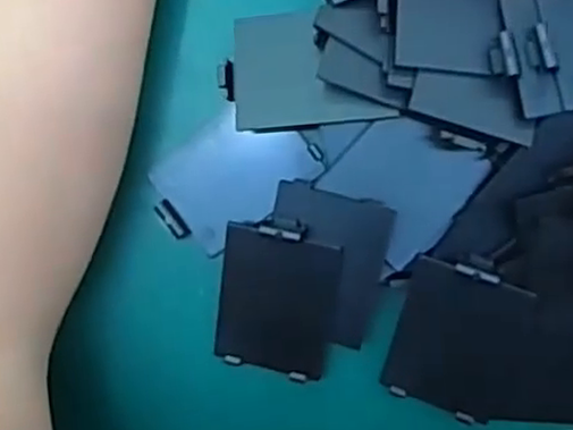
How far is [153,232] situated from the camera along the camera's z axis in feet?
1.048

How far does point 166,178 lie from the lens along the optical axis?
318mm

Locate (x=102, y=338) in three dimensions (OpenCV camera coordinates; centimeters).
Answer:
(-7.4, 5.0, 31.3)

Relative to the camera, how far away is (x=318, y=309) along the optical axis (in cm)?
30.5

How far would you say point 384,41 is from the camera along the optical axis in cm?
28.4

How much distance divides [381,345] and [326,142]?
85mm

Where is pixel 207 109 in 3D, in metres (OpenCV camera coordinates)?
(-0.032, -0.042, 0.318)

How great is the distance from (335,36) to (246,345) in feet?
0.411

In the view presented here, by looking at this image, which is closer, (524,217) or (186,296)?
(524,217)

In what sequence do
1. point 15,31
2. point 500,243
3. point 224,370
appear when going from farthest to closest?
point 224,370 > point 500,243 > point 15,31

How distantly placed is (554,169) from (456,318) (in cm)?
6.6

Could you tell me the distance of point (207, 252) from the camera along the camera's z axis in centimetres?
32.4

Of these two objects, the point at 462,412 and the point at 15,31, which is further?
the point at 462,412

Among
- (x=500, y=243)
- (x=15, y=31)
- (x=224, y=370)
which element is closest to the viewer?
(x=15, y=31)

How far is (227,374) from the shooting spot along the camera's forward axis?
1.057 ft

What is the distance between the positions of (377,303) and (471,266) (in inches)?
1.69

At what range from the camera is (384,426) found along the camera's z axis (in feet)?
1.040

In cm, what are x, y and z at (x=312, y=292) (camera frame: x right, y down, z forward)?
(1.0, 3.0, 30.2)

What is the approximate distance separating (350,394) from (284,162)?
9.8 centimetres

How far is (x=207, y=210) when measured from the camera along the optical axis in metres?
0.321

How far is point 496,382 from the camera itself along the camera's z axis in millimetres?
308

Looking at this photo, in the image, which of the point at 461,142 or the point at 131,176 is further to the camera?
the point at 131,176

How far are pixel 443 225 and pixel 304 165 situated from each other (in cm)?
5.9
